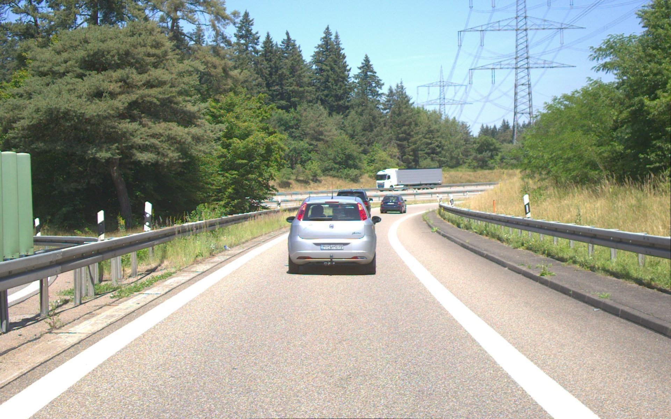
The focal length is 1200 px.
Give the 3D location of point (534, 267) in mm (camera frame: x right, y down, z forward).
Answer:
(3891, 1193, 23198)

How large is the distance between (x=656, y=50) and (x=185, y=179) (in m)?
20.8

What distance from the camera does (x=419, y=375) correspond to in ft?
32.8

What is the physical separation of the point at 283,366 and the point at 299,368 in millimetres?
227

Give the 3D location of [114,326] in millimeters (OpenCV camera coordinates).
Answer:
(-2441, 1348, 13383)

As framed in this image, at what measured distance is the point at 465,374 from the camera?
1016 cm

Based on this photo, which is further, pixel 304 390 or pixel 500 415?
pixel 304 390

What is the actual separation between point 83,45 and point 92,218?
7.40 meters

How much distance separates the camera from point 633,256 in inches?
865

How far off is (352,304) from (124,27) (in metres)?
38.0

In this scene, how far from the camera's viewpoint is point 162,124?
1920 inches

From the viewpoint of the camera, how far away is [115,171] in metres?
50.0

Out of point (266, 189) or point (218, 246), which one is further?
point (266, 189)

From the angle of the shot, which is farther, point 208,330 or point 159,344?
point 208,330

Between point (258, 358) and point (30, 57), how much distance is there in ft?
167

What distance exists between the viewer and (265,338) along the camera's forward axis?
12391 mm

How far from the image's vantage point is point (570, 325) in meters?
13.9

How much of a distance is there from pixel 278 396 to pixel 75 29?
150 feet

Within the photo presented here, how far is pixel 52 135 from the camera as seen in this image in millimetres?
48727

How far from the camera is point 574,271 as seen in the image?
21.5 m

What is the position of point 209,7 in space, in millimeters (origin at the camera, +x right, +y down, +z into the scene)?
(-6762, -10723, 65328)

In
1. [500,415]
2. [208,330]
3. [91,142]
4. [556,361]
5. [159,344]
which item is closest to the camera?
[500,415]

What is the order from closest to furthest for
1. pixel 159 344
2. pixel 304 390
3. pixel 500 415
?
pixel 500 415 < pixel 304 390 < pixel 159 344
